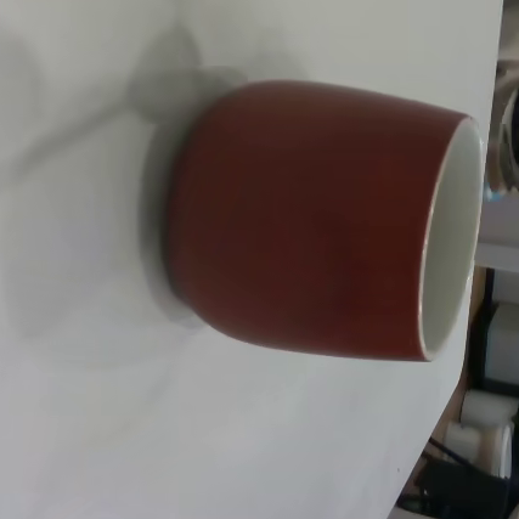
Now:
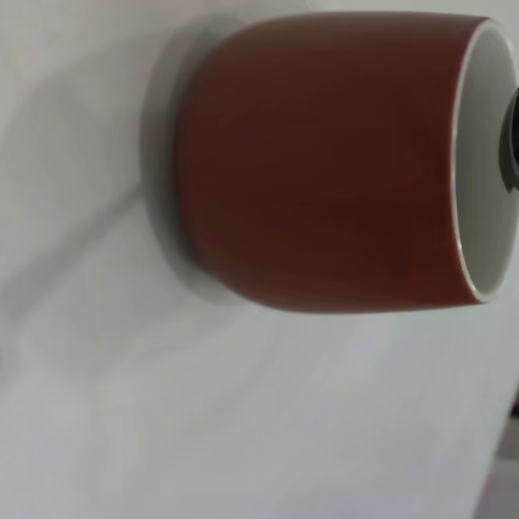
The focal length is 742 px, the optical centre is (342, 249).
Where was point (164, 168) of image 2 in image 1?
[162, 191]
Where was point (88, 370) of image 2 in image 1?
[62, 361]
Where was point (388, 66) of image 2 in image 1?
[383, 140]
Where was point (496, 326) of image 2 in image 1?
[405, 402]
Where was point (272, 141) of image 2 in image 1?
[271, 185]
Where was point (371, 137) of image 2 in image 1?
[360, 197]
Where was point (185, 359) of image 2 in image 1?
[143, 370]
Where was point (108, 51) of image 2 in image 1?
[140, 79]
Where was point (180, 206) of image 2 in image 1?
[170, 227]
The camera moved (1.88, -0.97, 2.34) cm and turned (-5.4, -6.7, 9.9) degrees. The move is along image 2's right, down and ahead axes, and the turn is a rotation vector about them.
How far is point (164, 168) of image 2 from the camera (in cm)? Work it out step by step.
In image 1: (162, 191)
Lens distortion: small
With the camera's turn undone = (162, 191) rotated by (5.4, 6.7, -9.9) degrees = (237, 146)
Disparity in x = 237 − 164 = 73 px
Pixels from centre = 237 − 342 = -105 px
Depth = (focal length × move right − pixels from centre × move ahead) ÷ disparity = (742 × 1.88 − (-105) × 2.34) ÷ 73 = (1394.96 − (-245.7)) ÷ 73 = 1640.66 ÷ 73 = 22.5 cm
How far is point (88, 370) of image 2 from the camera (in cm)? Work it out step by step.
In image 1: (62, 361)
Lens distortion: small
With the camera's turn undone = (62, 361) rotated by (5.4, 6.7, -9.9) degrees = (176, 325)
Disparity in x = 176 − 88 = 88 px
Pixels from centre = 176 − 342 = -166 px
Depth = (focal length × move right − pixels from centre × move ahead) ÷ disparity = (742 × 1.88 − (-166) × 2.34) ÷ 88 = (1394.96 − (-388.44)) ÷ 88 = 1783.4 ÷ 88 = 20.3 cm
